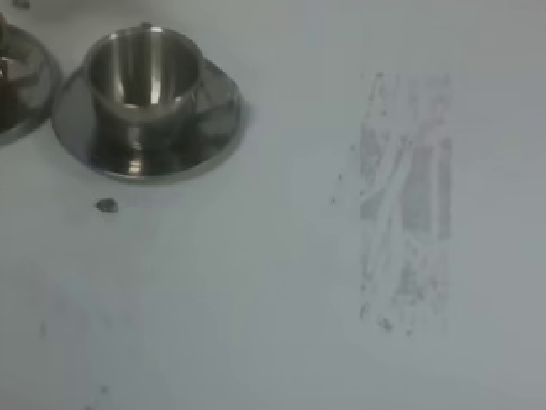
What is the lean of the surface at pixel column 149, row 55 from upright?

56 deg

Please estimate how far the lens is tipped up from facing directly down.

42 deg

